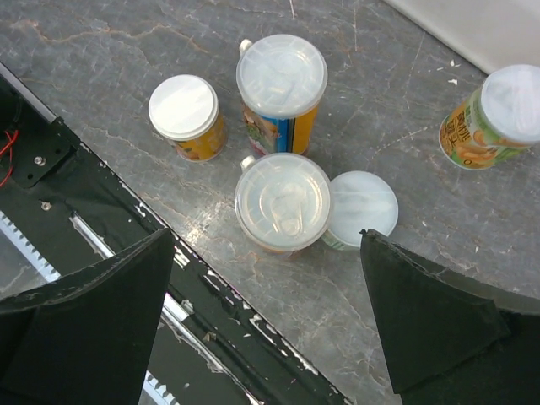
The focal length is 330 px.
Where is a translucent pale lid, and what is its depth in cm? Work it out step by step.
Position in the image: (282, 73)
Edges: (236, 76), (326, 76)
Apparent size = 326 - 236 = 90 px
Real size ~ 6.5 cm
Depth = focal length * real size / apparent size = 330 * 6.5 / 90 = 23.8 cm
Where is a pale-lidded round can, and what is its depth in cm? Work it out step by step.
Position in the image: (184, 114)
Edges: (161, 84), (222, 148)
Apparent size = sqrt((222 - 161)**2 + (148 - 84)**2) = 88 px
Real size ~ 8.8 cm
Depth = focal length * real size / apparent size = 330 * 8.8 / 88 = 33.0 cm
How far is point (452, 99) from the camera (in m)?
0.38
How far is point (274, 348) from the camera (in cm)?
32.7
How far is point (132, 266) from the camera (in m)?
0.11
